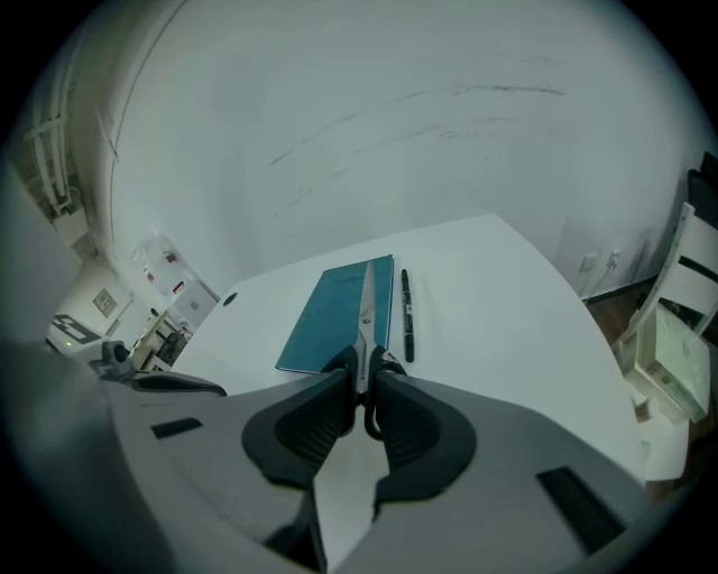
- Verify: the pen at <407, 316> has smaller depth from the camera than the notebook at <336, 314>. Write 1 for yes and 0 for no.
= 1
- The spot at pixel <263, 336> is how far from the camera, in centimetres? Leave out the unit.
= 28.7
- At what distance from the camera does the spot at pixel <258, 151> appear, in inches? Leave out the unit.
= 17.5
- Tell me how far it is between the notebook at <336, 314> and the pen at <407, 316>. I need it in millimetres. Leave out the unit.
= 102
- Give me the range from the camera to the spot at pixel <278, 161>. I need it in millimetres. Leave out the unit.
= 470
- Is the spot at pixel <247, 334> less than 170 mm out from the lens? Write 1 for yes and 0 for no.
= 0
